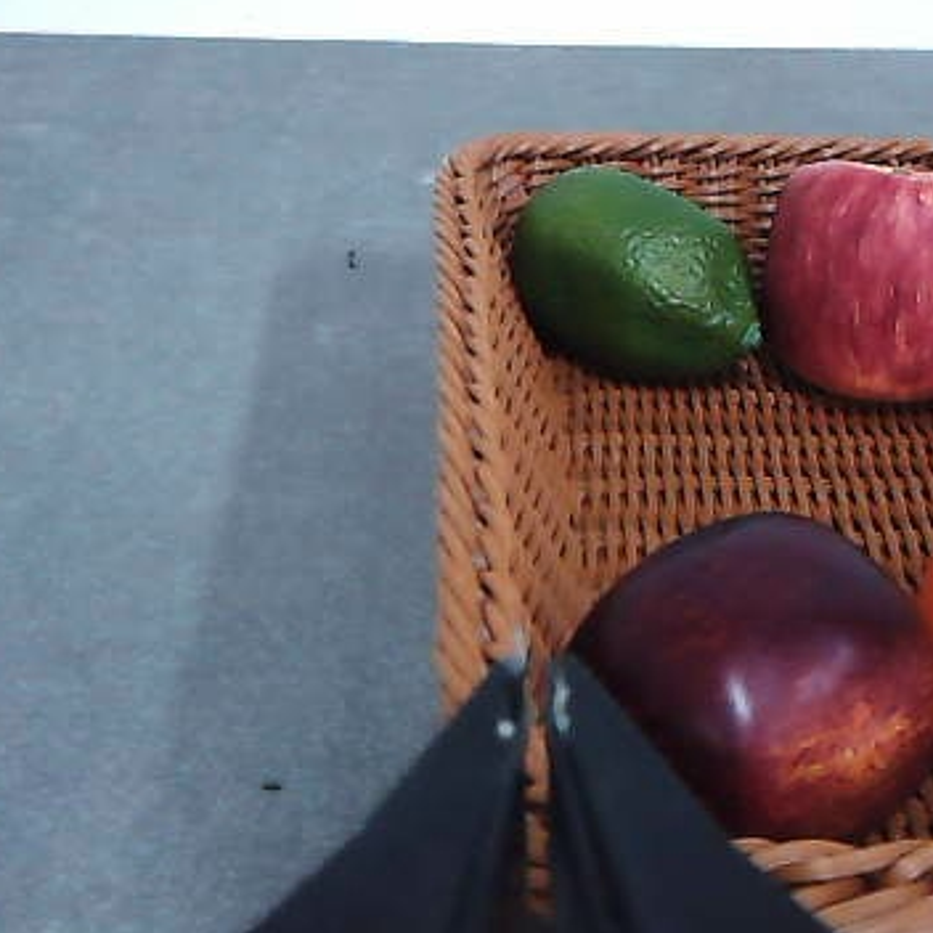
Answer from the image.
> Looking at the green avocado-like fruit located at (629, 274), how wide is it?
Probably around 81 mm.
